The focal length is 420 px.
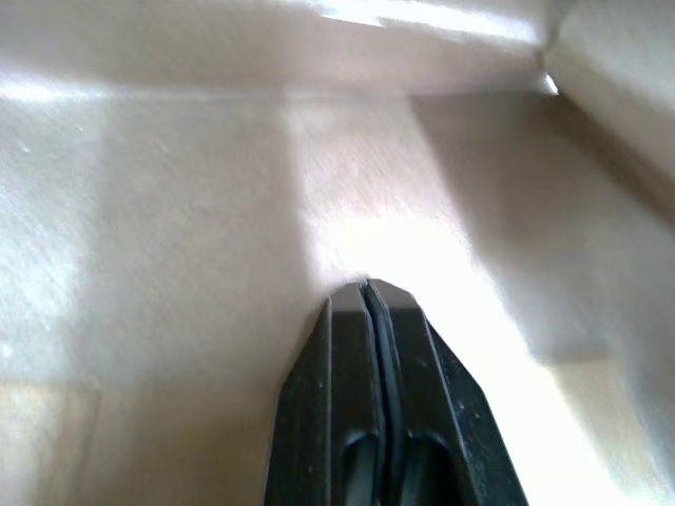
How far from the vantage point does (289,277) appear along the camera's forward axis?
0.102 metres

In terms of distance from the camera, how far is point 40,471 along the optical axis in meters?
0.071

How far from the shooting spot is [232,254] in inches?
4.00

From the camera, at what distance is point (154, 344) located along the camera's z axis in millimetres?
91

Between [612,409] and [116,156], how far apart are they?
137mm

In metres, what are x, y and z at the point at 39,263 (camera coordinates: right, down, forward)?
(-0.068, 0.002, 0.096)

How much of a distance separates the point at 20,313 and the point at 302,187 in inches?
2.75

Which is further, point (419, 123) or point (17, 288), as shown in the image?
point (419, 123)

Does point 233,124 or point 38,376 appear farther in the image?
point 233,124

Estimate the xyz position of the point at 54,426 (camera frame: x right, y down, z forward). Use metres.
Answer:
(-0.055, 0.034, 0.081)

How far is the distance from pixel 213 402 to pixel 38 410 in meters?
0.034

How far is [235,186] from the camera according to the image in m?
0.111

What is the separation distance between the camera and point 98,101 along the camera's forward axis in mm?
113

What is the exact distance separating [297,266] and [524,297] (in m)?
0.060

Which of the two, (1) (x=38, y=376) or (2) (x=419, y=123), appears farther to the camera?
(2) (x=419, y=123)

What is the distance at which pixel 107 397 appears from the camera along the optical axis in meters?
0.085

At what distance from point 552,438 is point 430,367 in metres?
0.047

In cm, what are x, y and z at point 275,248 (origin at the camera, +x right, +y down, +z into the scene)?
(-1.4, -0.1, 10.5)

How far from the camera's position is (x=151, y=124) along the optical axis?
113 millimetres

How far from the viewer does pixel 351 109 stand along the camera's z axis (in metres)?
0.126
